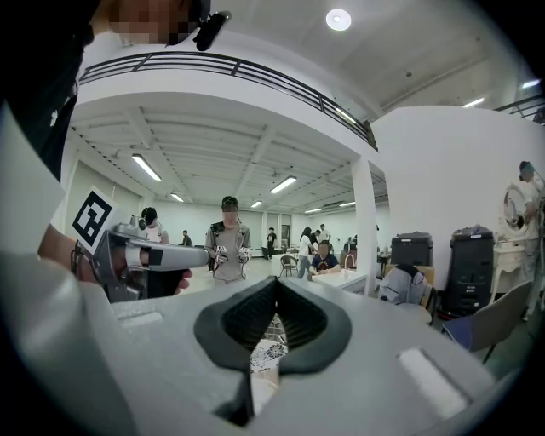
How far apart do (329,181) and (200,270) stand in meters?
4.948

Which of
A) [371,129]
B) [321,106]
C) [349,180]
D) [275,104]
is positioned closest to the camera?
[275,104]

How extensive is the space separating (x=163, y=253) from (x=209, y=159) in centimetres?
279.0

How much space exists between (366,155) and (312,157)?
100.9 cm

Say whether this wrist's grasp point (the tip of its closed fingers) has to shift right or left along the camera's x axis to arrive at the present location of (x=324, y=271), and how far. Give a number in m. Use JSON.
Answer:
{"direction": "right", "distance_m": 0.785}

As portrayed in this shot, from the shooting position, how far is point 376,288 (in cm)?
190.3

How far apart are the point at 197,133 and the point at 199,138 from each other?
120mm

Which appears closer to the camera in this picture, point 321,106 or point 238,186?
point 321,106

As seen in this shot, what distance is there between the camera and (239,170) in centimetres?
287.7

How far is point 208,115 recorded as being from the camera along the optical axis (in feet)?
4.280

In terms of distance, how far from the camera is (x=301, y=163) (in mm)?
2609

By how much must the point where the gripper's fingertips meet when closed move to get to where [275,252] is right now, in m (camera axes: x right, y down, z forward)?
(-0.007, 1.504, 4.896)

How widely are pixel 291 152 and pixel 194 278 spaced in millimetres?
4183

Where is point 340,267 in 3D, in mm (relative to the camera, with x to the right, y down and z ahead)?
(1031, 868, 1835)

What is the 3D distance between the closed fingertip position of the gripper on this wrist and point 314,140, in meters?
1.874

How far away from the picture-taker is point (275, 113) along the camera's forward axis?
1157 millimetres

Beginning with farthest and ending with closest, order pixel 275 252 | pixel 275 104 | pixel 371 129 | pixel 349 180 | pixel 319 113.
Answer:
pixel 275 252, pixel 349 180, pixel 371 129, pixel 319 113, pixel 275 104

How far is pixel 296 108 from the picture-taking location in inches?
50.38

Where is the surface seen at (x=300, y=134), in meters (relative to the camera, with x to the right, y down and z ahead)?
(0.310, -1.017, 1.464)

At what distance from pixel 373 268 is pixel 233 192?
14.435ft

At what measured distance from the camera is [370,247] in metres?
1.559

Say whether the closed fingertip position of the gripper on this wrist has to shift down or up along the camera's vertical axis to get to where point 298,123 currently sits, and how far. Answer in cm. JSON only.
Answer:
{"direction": "up", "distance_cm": 109.4}

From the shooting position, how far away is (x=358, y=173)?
6.028 feet

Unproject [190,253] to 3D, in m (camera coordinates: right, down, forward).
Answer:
(-0.107, 0.050, 0.139)

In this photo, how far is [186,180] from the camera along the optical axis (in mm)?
3208

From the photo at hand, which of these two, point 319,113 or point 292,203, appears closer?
point 319,113

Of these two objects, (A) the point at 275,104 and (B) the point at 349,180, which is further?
(B) the point at 349,180
